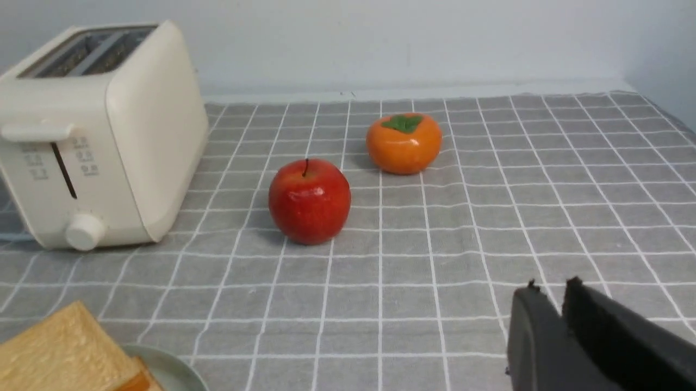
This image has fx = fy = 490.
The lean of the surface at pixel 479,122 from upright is 90 deg.
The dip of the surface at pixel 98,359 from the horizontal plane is 5 deg.
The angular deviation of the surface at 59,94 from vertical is 71 deg.
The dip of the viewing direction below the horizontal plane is 34 deg.
